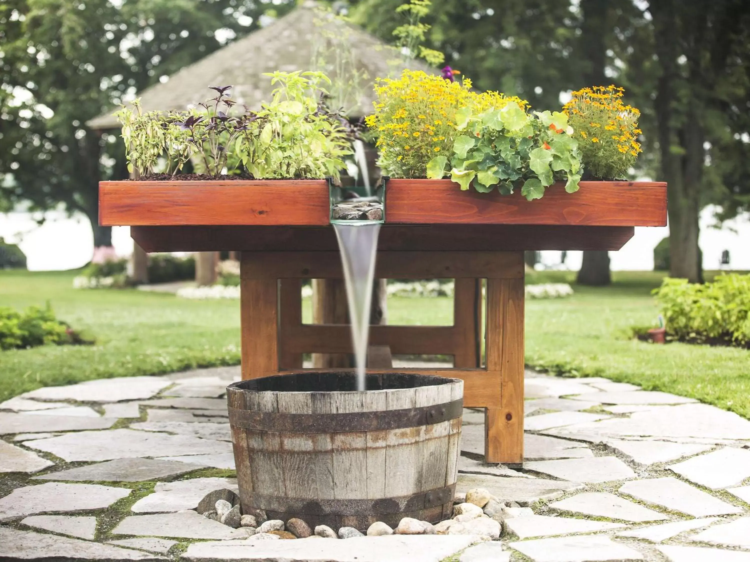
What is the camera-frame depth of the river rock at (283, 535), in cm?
294.3
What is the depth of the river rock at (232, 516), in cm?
308.4
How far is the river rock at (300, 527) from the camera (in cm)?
295.3
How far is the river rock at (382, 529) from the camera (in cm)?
291.6
